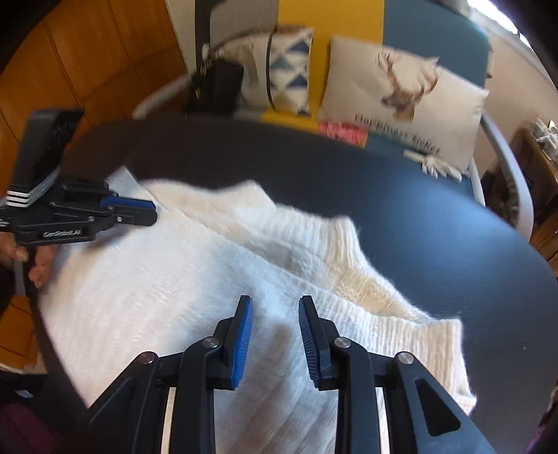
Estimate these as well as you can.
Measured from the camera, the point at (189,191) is 23.9 centimeters away.
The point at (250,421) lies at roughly 10.7 centimeters from the camera.
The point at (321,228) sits 19.6 centimeters from the camera.
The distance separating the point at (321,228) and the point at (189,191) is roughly 15.9 centimeters.
